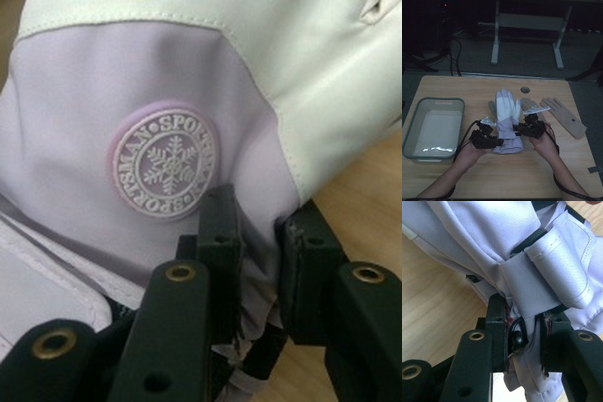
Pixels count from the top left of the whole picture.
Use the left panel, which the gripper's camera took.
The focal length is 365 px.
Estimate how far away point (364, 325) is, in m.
0.060
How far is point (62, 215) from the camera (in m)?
0.091
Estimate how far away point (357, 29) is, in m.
0.083
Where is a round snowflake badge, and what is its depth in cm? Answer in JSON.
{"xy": [166, 164], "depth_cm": 9.0}
